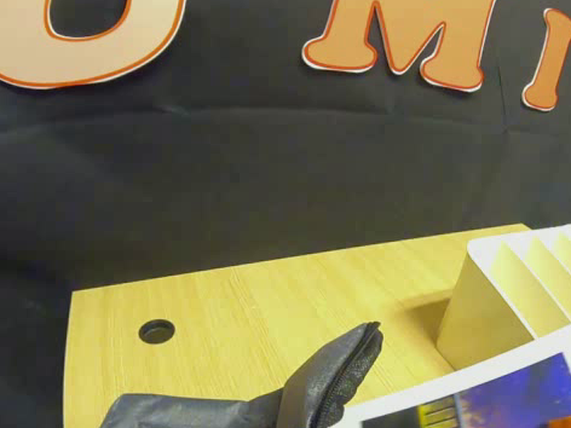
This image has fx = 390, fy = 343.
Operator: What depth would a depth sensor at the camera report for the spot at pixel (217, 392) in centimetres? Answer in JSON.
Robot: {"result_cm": 44.9}
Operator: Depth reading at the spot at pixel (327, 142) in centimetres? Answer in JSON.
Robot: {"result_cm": 63.7}
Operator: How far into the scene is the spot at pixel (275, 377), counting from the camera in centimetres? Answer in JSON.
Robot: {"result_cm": 47.9}
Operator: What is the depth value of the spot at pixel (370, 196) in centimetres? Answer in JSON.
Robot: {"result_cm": 73.4}
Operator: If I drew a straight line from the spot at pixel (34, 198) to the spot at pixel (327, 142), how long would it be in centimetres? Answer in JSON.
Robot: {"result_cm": 47.6}
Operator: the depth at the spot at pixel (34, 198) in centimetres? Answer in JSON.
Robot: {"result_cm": 50.2}
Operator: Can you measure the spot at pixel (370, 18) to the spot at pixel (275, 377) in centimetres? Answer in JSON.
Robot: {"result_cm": 61.9}
